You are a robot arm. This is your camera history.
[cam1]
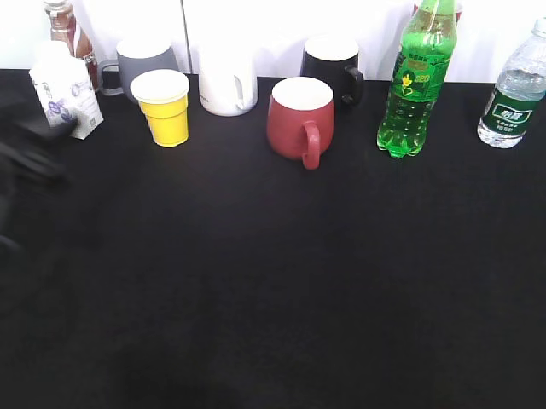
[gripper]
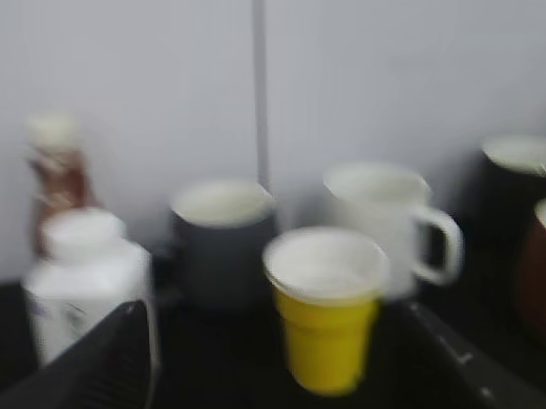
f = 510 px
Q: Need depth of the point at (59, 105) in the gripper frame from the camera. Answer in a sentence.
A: I'd estimate 0.462 meters.
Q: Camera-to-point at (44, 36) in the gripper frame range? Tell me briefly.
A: Roughly 0.434 meters.
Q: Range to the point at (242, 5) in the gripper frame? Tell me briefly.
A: Close to 0.459 meters.
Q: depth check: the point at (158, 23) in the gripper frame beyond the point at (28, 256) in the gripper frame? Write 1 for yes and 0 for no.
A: 0
